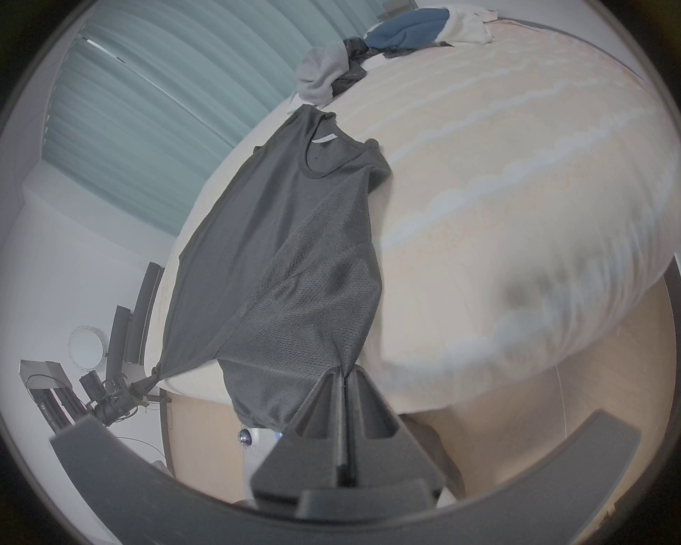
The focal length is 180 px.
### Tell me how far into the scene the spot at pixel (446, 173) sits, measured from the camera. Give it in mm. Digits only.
106

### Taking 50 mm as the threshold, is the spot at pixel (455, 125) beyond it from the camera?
yes

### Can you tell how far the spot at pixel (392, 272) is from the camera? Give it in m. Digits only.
0.104

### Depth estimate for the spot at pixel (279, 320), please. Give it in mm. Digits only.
128

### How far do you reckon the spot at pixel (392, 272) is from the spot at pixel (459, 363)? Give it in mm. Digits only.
60

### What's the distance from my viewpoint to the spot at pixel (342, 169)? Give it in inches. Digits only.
6.2

